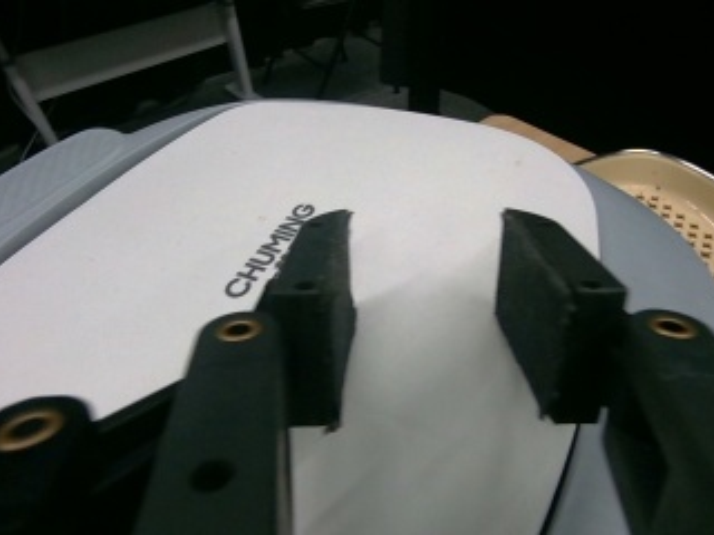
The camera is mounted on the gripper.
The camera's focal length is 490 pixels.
Which of the white lid at pixel (143, 290) and point (433, 516) is the camera farther from?
the white lid at pixel (143, 290)

Order point (420, 426) and point (382, 90) by distance to the camera: which is closest?
point (420, 426)

Need the closer of point (547, 493) and point (137, 172) to the camera.
point (547, 493)

What's the distance from my viewpoint to point (235, 83)?
87.5 in

From the white lid at pixel (143, 290), how far is point (137, 172)?
2.2 in

How far off is point (420, 426) from point (235, 83)?
93.1 in

Depth of point (59, 288) from the viewer?
5.1 in

